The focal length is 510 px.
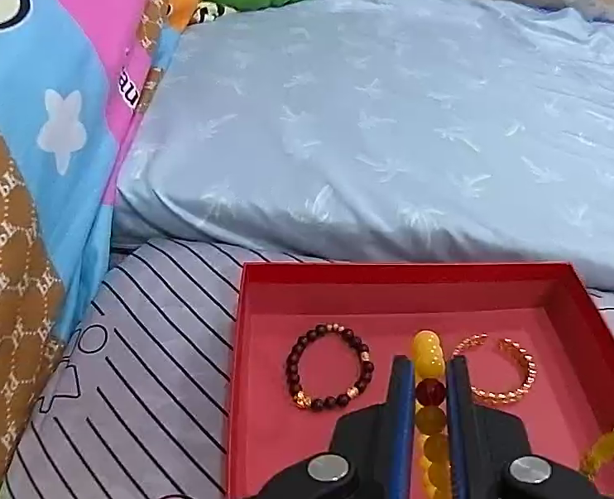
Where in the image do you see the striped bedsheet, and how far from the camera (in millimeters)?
[131, 411], 302 millimeters

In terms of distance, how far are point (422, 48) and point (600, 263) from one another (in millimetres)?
475

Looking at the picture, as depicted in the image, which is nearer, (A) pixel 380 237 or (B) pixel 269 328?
(B) pixel 269 328

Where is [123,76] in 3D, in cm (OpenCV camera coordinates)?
(-18.7, -16.4, 45.9)

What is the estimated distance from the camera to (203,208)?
41.9cm

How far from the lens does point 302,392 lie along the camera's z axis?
1.020ft

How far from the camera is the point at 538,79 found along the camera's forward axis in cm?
67.5

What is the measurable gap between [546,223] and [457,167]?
0.104m

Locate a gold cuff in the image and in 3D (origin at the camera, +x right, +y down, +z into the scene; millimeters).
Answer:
[499,378], at (129, 90, 322)

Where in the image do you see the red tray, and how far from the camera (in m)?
[280,444], 0.289 m

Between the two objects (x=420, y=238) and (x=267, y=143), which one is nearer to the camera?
(x=420, y=238)

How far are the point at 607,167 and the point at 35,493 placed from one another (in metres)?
0.602

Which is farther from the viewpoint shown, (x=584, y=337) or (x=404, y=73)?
(x=404, y=73)

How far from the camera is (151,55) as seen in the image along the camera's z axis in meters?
0.516

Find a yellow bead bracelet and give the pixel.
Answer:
[433, 444]

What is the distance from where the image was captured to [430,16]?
869mm

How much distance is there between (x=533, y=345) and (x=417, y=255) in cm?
11.7

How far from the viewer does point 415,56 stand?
2.258 feet

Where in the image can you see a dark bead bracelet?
(331, 378)

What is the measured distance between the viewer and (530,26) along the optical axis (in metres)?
0.859

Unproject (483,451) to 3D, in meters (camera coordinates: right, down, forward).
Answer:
(0.030, 0.036, 0.081)

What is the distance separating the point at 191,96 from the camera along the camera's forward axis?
0.545m
